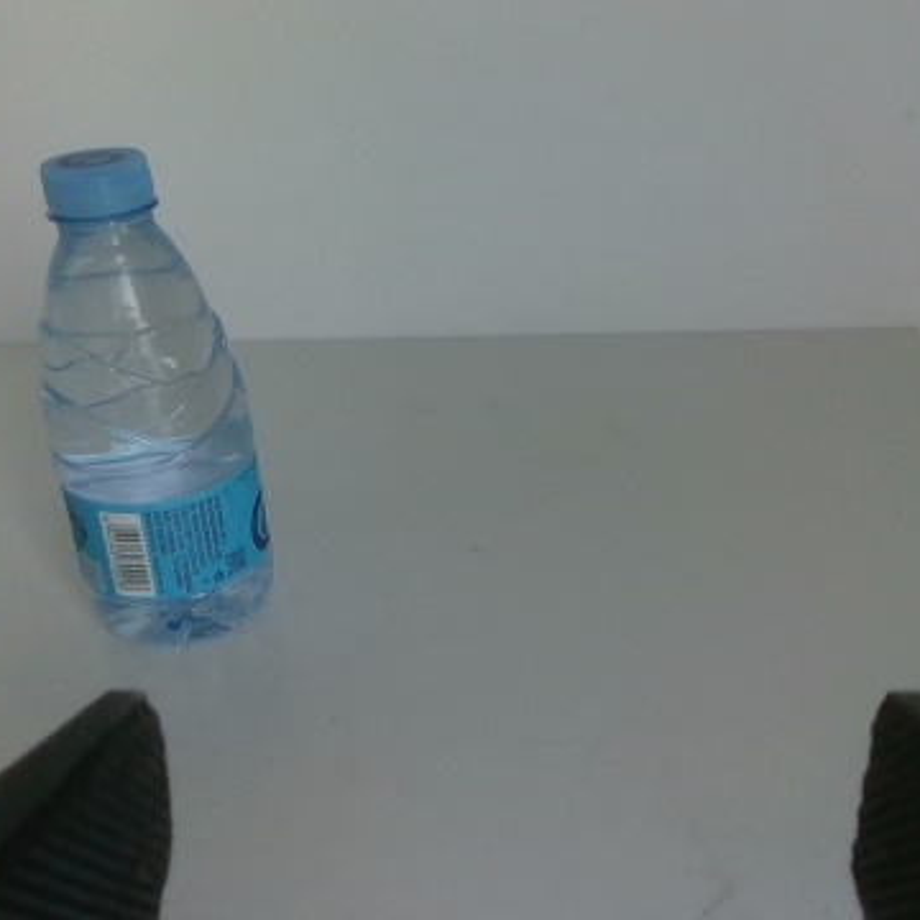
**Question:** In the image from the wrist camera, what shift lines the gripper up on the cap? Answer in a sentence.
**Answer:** To line the gripper up with the cap, it should move 11.1 centimetres to the left and 3.4 centimetres up.

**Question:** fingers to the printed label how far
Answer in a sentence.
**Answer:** The straight-line distance between the gripper tips and the printed label is 28.4 centimetres.

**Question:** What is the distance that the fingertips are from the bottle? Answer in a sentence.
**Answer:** The straight-line distance between the gripper tips and the bottle is 27.0 centimetres.

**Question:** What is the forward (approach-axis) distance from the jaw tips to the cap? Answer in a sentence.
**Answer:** Moving straight along its axis, the tool tip reaches the level of the cap after 23.9 centimetres.

